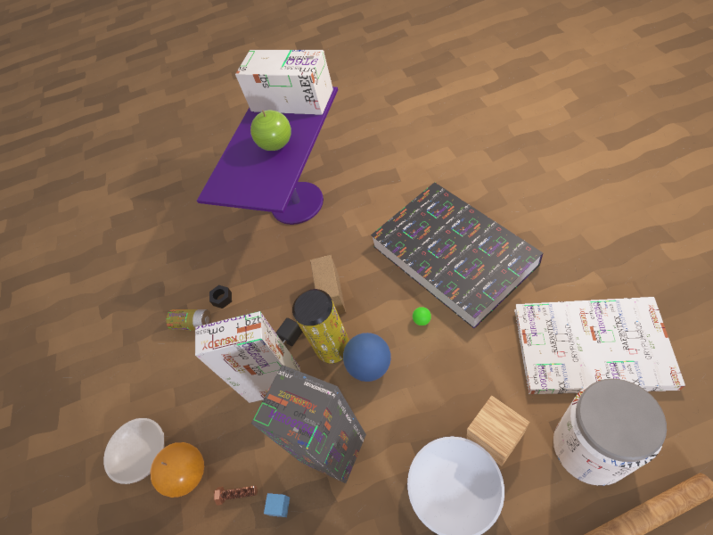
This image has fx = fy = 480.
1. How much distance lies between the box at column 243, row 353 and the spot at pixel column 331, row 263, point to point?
They're about 221 mm apart.
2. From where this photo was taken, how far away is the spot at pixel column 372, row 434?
About 646 mm from the camera.
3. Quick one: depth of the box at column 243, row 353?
Close to 570 mm.
